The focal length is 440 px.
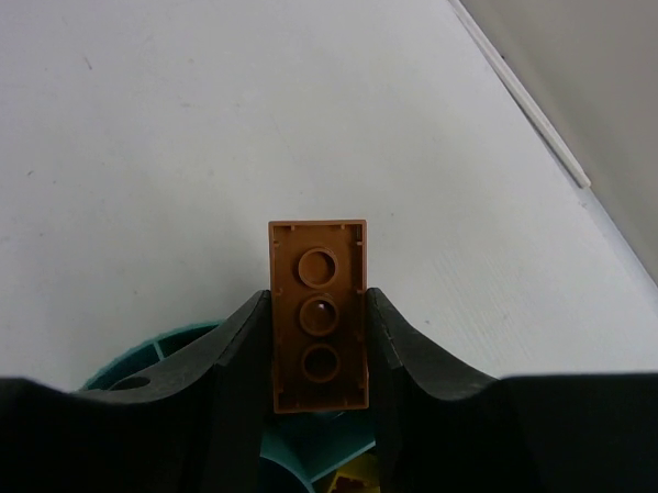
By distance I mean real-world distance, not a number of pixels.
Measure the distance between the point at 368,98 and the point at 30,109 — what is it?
0.221 m

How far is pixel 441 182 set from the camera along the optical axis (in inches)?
12.24

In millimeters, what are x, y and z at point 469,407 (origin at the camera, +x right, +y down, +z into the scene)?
(14, 16, 42)

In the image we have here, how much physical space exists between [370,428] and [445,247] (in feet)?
0.520

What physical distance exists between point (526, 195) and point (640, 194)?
96 millimetres

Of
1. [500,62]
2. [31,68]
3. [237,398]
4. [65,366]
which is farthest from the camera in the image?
[500,62]

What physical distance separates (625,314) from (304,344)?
0.938 feet

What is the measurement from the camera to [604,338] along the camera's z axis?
12.06 inches

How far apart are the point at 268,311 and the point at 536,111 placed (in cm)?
31.6

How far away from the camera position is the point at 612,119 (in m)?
0.322

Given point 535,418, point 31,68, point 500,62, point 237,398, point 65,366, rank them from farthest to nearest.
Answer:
1. point 500,62
2. point 31,68
3. point 65,366
4. point 237,398
5. point 535,418

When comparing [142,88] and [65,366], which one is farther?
[142,88]

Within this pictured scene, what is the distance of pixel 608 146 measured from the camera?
33.6 cm

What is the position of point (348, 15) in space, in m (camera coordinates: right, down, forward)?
(0.015, -0.177, 0.330)

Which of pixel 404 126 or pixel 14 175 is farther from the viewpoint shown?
pixel 404 126

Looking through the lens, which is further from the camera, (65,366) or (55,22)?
(55,22)

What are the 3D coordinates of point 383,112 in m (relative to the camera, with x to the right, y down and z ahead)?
(0.040, -0.098, 0.316)

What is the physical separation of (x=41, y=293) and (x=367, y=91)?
248mm

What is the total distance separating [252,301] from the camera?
0.131 m

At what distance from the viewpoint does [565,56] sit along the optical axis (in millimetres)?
326

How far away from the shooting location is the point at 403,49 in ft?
1.091

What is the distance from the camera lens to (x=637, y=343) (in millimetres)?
311

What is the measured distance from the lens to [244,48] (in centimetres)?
30.7
